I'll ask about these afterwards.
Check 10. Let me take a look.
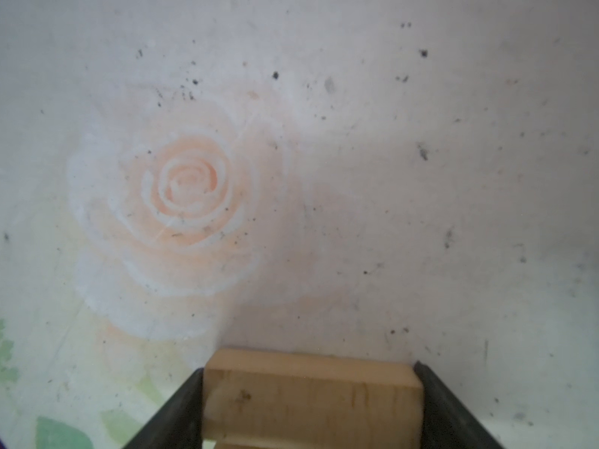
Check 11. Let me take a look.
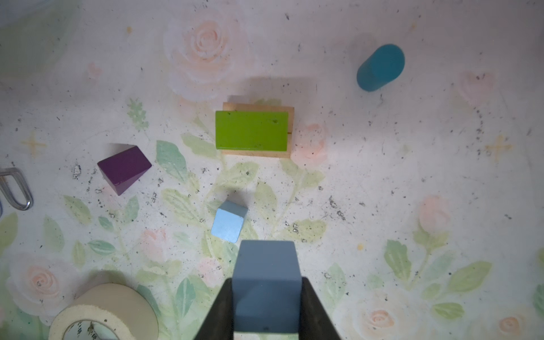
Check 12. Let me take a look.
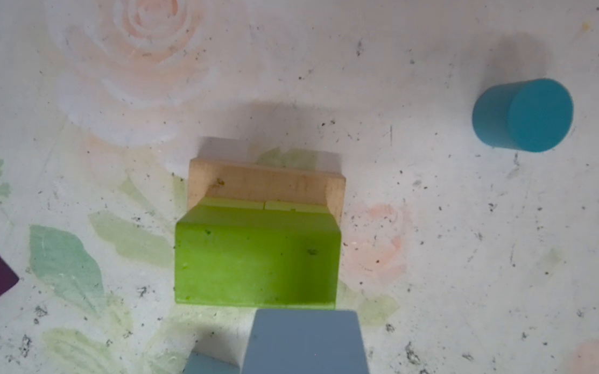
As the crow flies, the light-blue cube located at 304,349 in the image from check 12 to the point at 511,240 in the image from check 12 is 158 mm.
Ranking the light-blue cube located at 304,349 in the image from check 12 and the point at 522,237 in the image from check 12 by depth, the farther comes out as the point at 522,237 in the image from check 12.
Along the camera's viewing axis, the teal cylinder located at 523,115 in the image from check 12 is 156 mm out.
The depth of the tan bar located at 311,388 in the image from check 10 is 80 mm.
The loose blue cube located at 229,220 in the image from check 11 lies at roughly 201 mm from the camera.
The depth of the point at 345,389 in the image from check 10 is 79 mm.
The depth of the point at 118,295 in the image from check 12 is 195 mm.
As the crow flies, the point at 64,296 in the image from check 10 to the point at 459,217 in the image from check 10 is 159 mm.
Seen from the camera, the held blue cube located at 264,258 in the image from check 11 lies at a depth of 94 mm.
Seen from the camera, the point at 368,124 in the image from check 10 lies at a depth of 90 mm.
